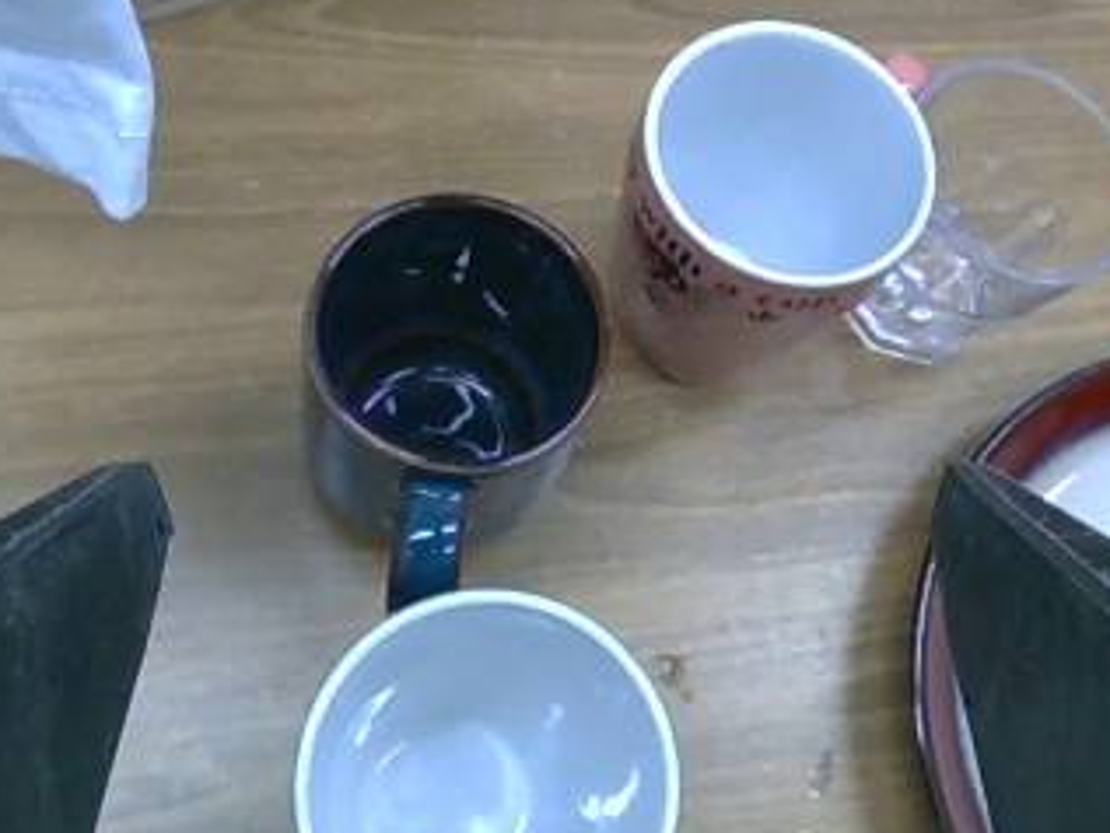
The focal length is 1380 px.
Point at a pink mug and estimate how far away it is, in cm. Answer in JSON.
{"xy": [779, 190], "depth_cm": 36.0}
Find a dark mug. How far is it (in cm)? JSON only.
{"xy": [456, 348], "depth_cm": 34.5}
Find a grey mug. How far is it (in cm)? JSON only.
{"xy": [488, 785], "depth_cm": 31.6}
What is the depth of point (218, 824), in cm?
31.1
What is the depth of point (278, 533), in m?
0.34
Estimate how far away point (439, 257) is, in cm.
31.1
